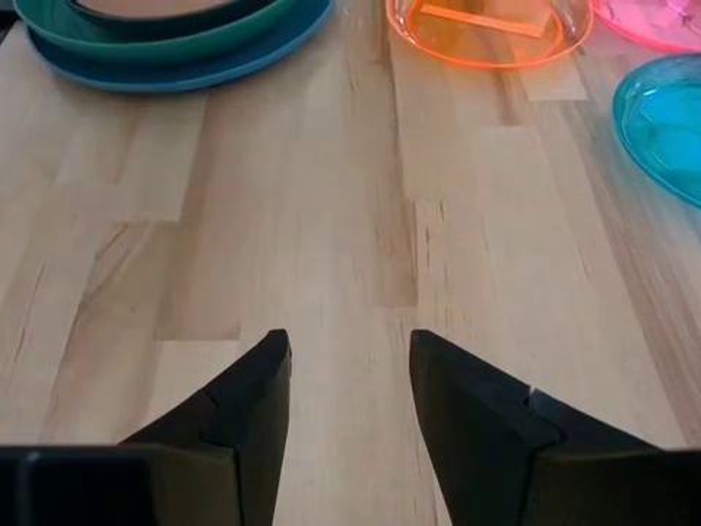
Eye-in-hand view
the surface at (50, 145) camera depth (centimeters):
32.1
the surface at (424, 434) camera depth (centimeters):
9.8
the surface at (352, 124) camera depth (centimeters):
33.3
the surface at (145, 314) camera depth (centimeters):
24.9
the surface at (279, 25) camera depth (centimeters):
35.8
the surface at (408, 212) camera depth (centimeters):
29.1
